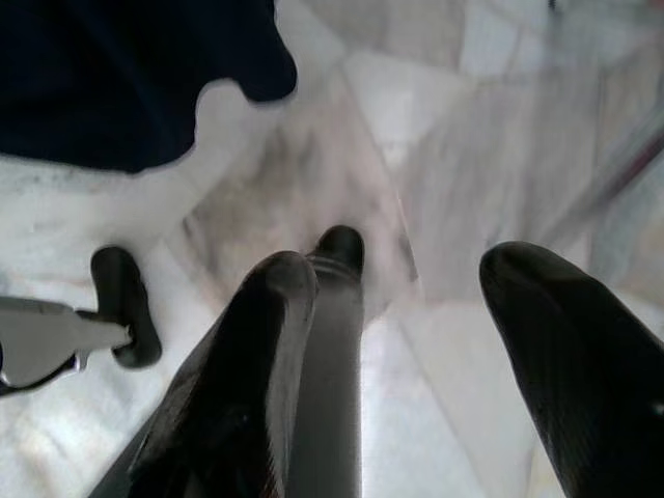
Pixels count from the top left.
Q1. Which is more close to camera, pixel <8, 336> or pixel <45, 268>?
A1. pixel <8, 336>

Q2. Which is more close to camera, pixel <68, 267> or pixel <555, 309>?
A2. pixel <555, 309>

Q3. What's the distance from my viewpoint to pixel <553, 117>, in inches? No need to be exact. Just the number.
A3. 24

Q4. What's the camera depth reading for pixel <400, 155>, in inches? No need to be exact. Just the number.
A4. 25

Q5. How far is pixel <266, 144> from where the picture was taken, in inches? No need to be exact. Just the number.
A5. 25

Q6. Measure the straight-line distance from pixel <553, 117> to pixel <555, 309>. (Unit: inches) No need to be exact. Just the number.
A6. 26

Q7. Pixel <68, 267> and pixel <266, 144>: distance, in inches? No need to be exact. Just the number.
A7. 15

Q8. Report the point-to-point distance between pixel <8, 336> and pixel <400, 155>. (Unit: inches) No need to be exact. Just the number.
A8. 20

